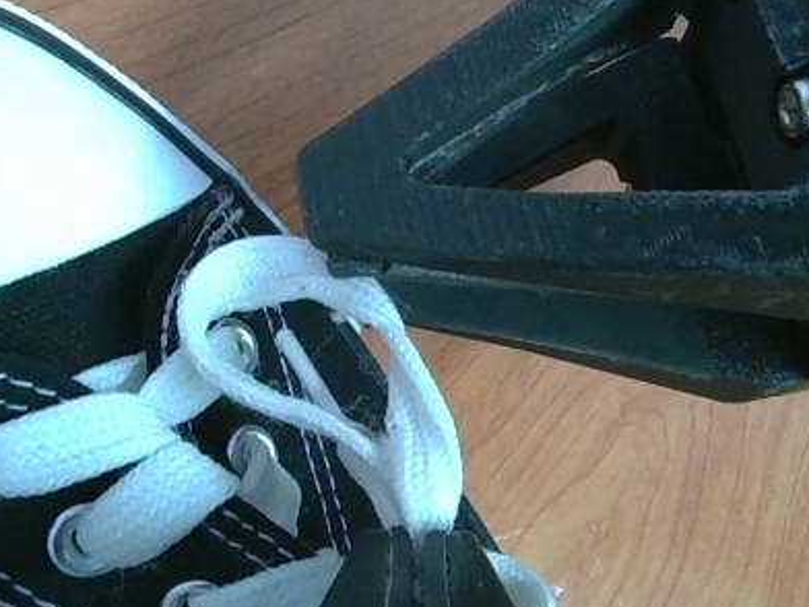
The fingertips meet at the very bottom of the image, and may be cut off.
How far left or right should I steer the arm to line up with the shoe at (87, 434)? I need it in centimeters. 4.0 cm left
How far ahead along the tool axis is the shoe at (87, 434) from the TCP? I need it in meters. 0.009 m
